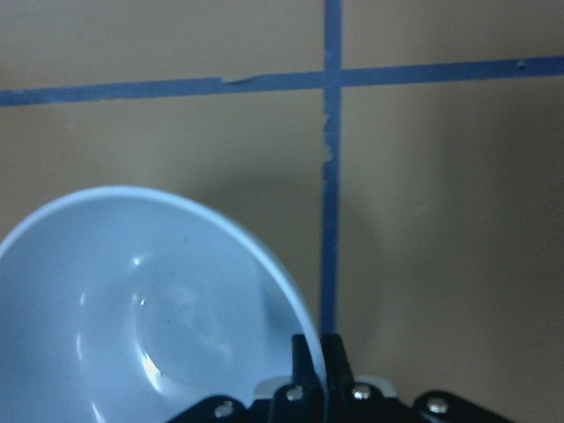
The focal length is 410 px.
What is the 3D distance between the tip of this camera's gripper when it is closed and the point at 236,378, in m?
0.055

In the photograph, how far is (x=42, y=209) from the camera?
15.8cm

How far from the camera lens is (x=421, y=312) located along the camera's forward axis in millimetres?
223

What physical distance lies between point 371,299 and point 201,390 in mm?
101

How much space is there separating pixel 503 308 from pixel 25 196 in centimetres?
28.1

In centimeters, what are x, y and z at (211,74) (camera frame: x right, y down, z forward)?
(-4.1, -7.8, 23.1)

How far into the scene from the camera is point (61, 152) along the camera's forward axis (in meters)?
0.243

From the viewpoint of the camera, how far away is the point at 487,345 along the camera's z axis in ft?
0.723

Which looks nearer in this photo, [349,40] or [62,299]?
[62,299]

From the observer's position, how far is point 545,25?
209mm

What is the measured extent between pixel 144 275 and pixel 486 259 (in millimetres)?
176

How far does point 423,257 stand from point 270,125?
111 millimetres

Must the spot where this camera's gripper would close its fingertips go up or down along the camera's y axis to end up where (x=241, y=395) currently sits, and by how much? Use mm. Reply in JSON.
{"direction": "down", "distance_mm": 28}

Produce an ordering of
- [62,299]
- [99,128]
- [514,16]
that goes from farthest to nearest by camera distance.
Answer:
[99,128] > [514,16] > [62,299]

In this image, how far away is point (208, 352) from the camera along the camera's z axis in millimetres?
200

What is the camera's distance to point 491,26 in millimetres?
211

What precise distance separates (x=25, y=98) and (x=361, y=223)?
8.38 inches

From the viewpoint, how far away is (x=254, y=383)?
0.189 m

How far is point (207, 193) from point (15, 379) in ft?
0.406

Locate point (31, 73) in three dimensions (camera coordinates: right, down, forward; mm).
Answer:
(-151, -84, 243)

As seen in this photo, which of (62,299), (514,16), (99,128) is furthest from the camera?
(99,128)

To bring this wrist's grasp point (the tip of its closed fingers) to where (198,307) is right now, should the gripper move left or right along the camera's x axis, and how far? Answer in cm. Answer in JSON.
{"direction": "left", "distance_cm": 5.4}

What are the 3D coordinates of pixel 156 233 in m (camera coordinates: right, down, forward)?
(-0.057, 0.009, 0.181)

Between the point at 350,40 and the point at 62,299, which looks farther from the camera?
the point at 350,40

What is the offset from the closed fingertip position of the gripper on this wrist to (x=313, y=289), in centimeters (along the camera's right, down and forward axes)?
(0.4, -1.5, 6.9)

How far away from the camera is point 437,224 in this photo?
22.0 cm

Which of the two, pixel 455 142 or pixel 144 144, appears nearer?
pixel 455 142
